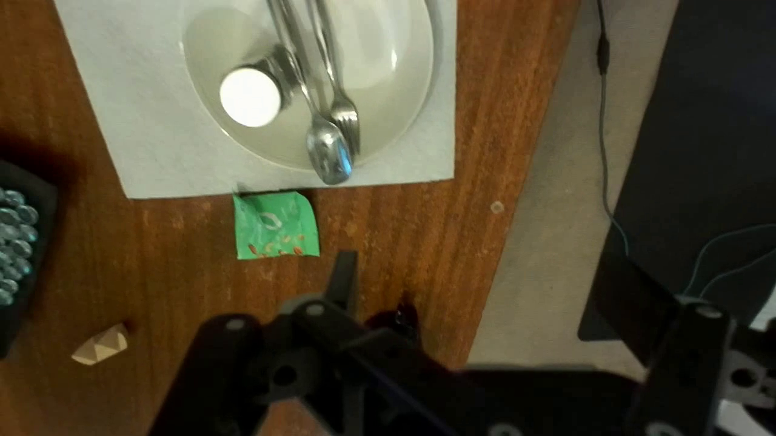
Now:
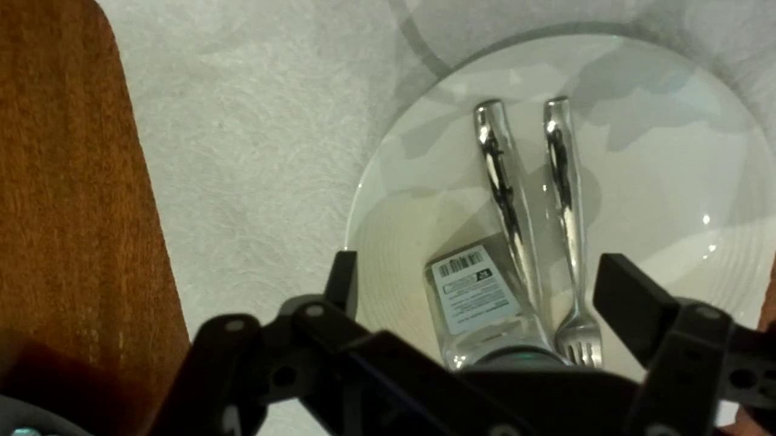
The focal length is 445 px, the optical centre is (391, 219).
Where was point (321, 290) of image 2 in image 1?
[179, 83]
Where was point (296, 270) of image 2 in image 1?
[161, 68]
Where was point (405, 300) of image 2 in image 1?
hidden
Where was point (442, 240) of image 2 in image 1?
[249, 44]
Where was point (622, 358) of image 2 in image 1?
[370, 124]
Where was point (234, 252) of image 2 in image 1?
[118, 55]
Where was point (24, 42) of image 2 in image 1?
out of view
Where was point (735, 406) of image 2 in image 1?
[451, 163]
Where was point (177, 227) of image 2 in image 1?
[77, 36]
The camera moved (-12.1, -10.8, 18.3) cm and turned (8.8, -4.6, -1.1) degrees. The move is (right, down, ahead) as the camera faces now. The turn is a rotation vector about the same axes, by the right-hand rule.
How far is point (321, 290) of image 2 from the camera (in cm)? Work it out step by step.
Same point in image 1: (179, 83)
Lens distortion: small
Corrected for the turn = (179, 83) rotated by (-8.8, 4.6, 1.1) degrees = (229, 155)
Parallax in y = 155 - 290 = -135 px
Pixels from centre = 155 - 219 = -64 px
Depth = (focal length · move down - pixels from centre · move ahead) / parallax = (445 · (-10.8) - (-64) · 18.3) / (-135) = (-4806 - (-1171.2)) / (-135) = -3634.8 / (-135) = 26.9 cm
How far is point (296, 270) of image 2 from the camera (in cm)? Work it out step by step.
Same point in image 1: (161, 68)
Lens distortion: small
Corrected for the turn = (161, 68) rotated by (-8.8, 4.6, 1.1) degrees = (214, 141)
Parallax in y = 141 - 270 = -129 px
Pixels from centre = 141 - 219 = -78 px
Depth = (focal length · move down - pixels from centre · move ahead) / parallax = (445 · (-10.8) - (-78) · 18.3) / (-129) = (-4806 - (-1427.4)) / (-129) = -3378.6 / (-129) = 26.2 cm
